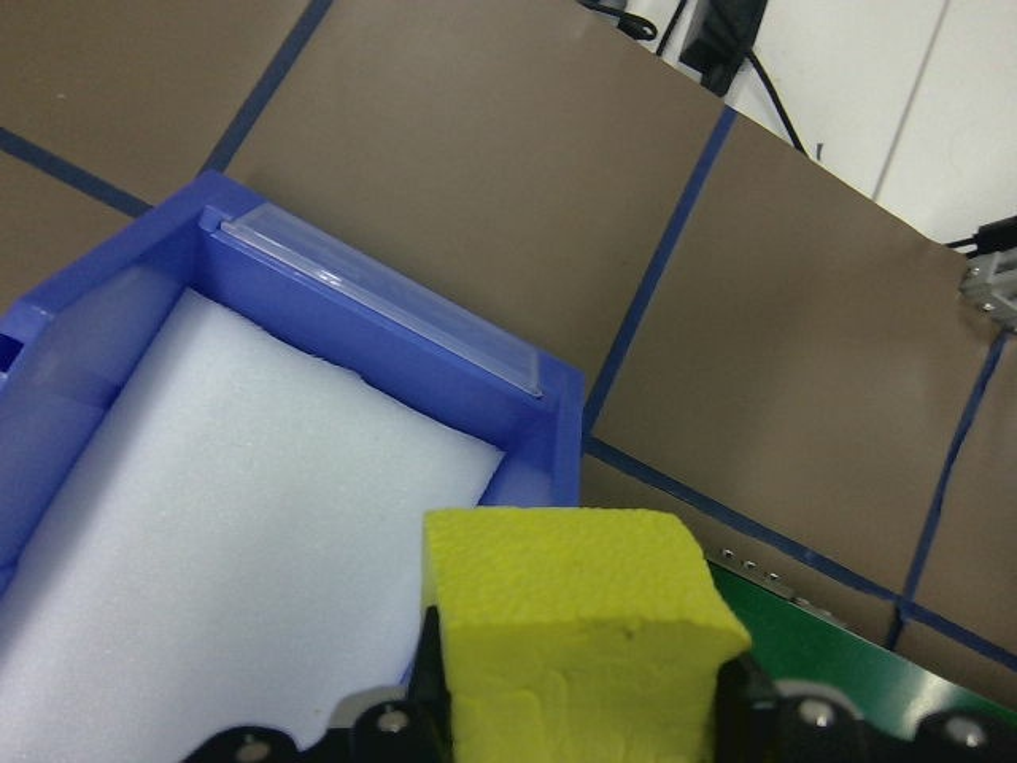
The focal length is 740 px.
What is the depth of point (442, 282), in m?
0.400
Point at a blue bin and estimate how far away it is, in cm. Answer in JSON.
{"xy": [75, 337], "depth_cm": 25.0}
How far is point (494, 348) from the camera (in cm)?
34.2
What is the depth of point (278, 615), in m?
0.330
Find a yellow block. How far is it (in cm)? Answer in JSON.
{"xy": [591, 631], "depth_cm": 12.9}
